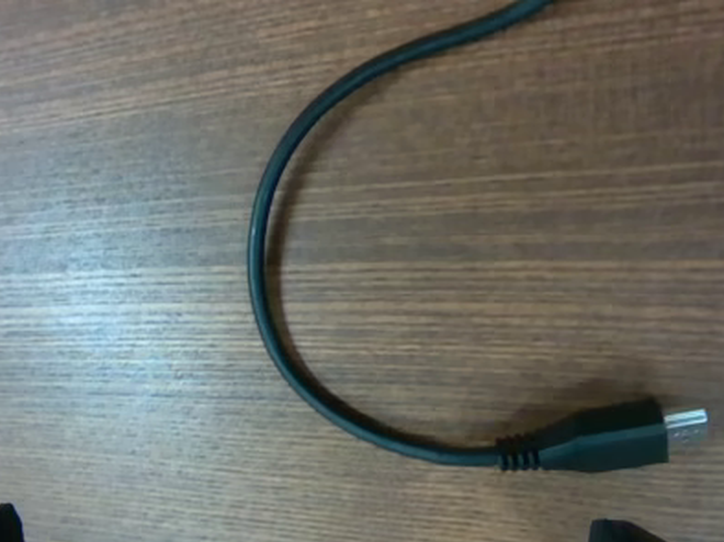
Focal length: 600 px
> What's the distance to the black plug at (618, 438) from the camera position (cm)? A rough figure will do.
~15 cm.
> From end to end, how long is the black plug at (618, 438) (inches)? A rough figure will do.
~2 in.
